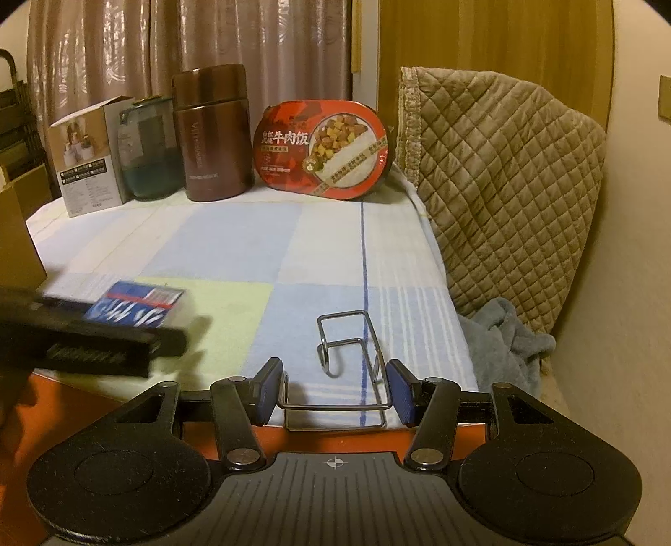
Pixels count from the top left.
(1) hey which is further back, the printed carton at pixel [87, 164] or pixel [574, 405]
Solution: pixel [574, 405]
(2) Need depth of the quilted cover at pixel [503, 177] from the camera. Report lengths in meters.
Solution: 0.438
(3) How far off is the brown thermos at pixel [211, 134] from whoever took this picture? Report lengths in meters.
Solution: 0.364
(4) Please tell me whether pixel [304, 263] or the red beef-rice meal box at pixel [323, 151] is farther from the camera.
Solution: red beef-rice meal box at pixel [323, 151]
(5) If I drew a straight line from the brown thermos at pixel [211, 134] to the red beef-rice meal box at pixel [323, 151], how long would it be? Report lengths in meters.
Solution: 0.156
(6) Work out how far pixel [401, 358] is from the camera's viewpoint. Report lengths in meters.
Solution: 0.196
